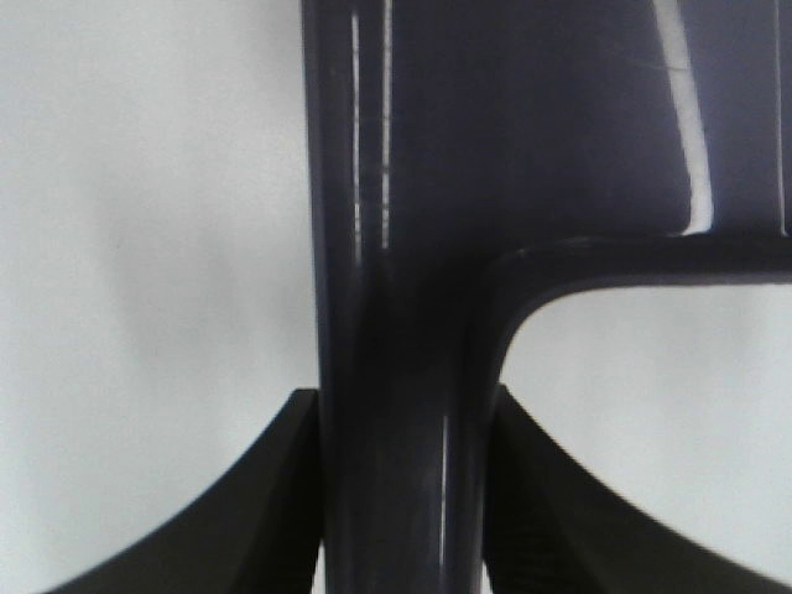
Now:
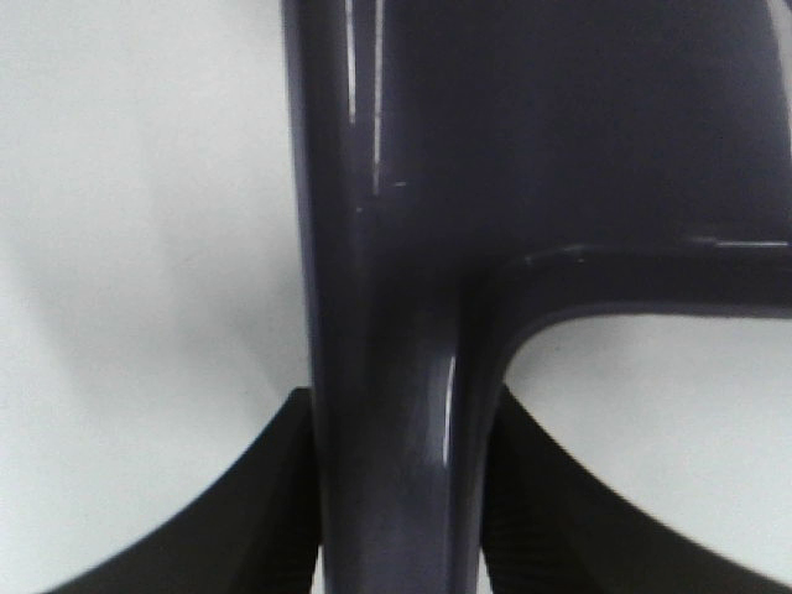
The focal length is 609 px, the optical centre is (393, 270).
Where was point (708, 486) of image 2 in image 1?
[634, 375]
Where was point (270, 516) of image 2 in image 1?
on the gripper
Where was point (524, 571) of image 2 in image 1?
on the gripper
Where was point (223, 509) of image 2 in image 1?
on the gripper
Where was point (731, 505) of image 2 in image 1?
[649, 392]
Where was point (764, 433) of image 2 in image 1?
[676, 334]
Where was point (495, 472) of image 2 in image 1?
on the gripper
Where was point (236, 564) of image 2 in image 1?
on the gripper
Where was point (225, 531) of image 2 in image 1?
on the gripper
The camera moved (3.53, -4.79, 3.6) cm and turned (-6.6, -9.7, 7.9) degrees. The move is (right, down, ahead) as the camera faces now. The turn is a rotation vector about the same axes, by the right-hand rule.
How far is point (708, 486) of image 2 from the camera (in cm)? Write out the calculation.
Match in image 1: (634, 375)
Lens distortion: small
Without the rotation = (634, 375) rotated by (6.6, 9.7, -7.9) degrees = (768, 266)
Parallax in y = 266 - 486 = -220 px
Pixels from centre = 266 - 270 = -4 px
Depth = (focal length · move down - pixels from centre · move ahead) / parallax = (609 · (-4.79) - (-4) · 3.6) / (-220) = (-2917.11 - (-14.4)) / (-220) = -2902.71 / (-220) = 13.2 cm
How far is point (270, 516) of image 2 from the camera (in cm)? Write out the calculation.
Match in image 1: it moves with the camera, so can't triangulate
Depth ≈ 7.6 cm
